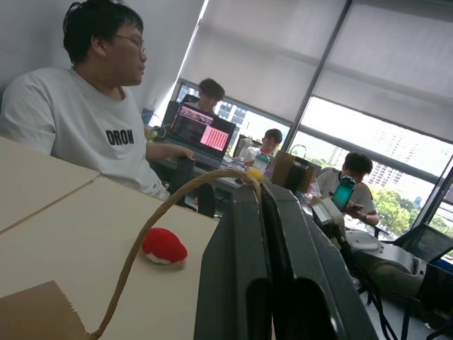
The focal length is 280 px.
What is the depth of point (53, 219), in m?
0.429
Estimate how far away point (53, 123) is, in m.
0.752
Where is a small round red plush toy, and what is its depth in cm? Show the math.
Pixel: (163, 247)
Edge pixels: (158, 263), (173, 233)
Size in the image = √((173 − 158)² + (263 − 233)²) = 34 px
True size ≈ 5.2 cm
Depth = focal length × true size ÷ size in the image = 280 × 5.2 ÷ 34 = 42.8 cm
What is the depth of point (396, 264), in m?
0.397
